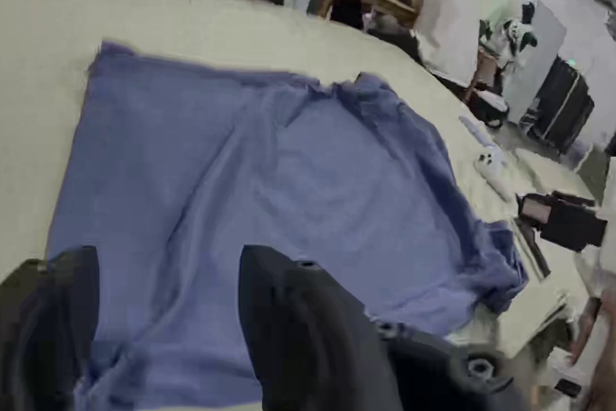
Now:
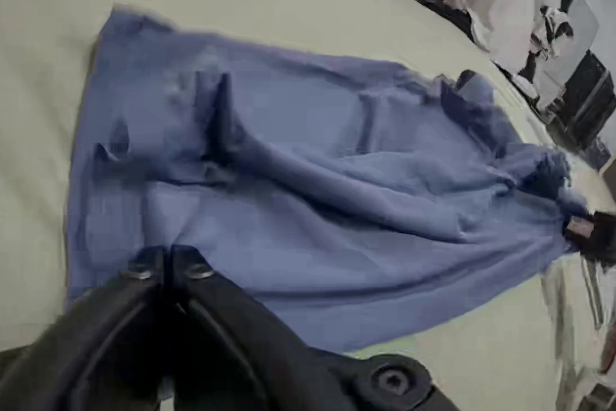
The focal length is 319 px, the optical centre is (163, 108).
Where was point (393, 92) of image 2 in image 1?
[285, 89]
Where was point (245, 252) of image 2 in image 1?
[167, 153]
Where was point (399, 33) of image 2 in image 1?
[322, 56]
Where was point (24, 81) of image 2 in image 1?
[52, 84]
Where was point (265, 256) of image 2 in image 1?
[177, 156]
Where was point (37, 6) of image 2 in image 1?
[52, 44]
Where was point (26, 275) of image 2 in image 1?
[60, 161]
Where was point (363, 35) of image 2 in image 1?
[283, 58]
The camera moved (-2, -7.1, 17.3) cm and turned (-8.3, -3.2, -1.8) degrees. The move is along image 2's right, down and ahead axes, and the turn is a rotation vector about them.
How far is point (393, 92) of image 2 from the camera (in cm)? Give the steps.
Same point in image 1: (285, 89)
Lens distortion: too large to triangulate
Depth ≈ 26.5 cm
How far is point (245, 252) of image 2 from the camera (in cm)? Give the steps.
Same point in image 1: (167, 153)
Lens distortion: too large to triangulate
Depth ≈ 14.3 cm
